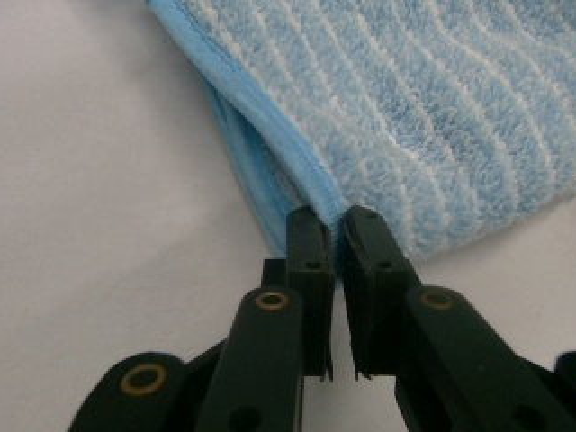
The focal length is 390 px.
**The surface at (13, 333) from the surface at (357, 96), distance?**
Looks like 12.0 cm.

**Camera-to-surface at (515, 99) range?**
The camera is 13.1 cm from the surface at (515, 99).

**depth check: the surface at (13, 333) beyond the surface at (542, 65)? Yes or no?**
no

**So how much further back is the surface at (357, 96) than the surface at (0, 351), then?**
Looks like 3.0 cm.

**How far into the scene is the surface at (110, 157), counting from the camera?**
Depth: 12.4 cm.

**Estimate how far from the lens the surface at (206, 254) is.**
It's 11.8 cm away.

